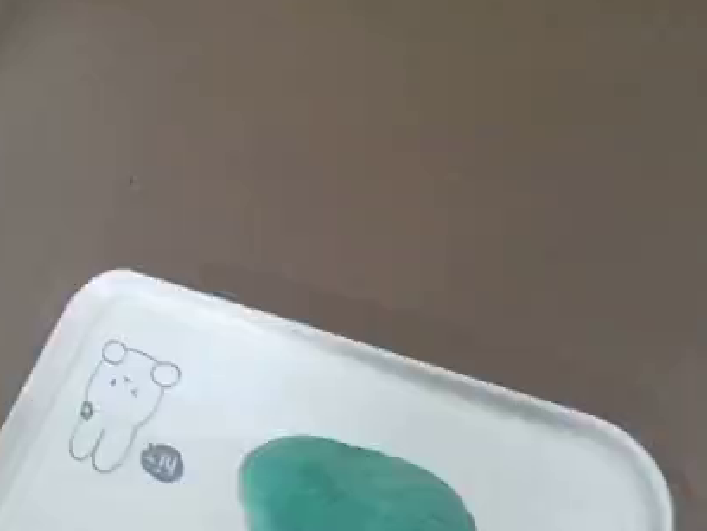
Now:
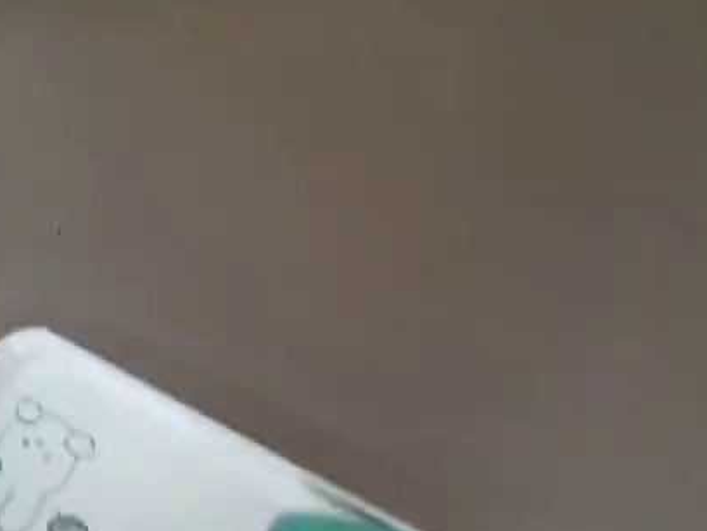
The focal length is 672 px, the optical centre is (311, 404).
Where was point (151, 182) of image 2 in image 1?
[214, 115]
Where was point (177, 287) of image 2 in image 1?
[248, 207]
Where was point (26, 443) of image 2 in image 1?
[114, 382]
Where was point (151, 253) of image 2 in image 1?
[220, 180]
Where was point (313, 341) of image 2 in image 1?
[394, 229]
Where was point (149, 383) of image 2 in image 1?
[228, 303]
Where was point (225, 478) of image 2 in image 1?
[314, 381]
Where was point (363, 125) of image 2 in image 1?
[425, 8]
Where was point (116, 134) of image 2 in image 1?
[177, 79]
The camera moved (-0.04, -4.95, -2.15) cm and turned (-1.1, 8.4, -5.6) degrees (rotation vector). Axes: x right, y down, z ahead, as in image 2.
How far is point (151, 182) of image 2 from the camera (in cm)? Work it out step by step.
Match in image 1: (214, 115)
Lens distortion: small
Corrected for the turn = (214, 115) rotated by (1.1, -8.4, 5.6) degrees = (140, 77)
Shift in y = 77 − 182 = -105 px
Pixels from centre = 77 − 404 = -327 px
Depth = (focal length × move down − pixels from centre × move ahead) / shift = (672 × (-4.95) − (-327) × (-2.15)) / (-105) = (-3326.4 − 703.05) / (-105) = -4029.45 / (-105) = 38.4 cm
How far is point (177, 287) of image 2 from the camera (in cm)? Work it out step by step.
Match in image 1: (248, 207)
Lens distortion: small
Corrected for the turn = (248, 207) rotated by (1.1, -8.4, 5.6) degrees = (167, 178)
Shift in y = 178 − 287 = -109 px
Pixels from centre = 178 − 404 = -226 px
Depth = (focal length × move down − pixels from centre × move ahead) / shift = (672 × (-4.95) − (-226) × (-2.15)) / (-109) = (-3326.4 − 485.9) / (-109) = -3812.3 / (-109) = 35.0 cm
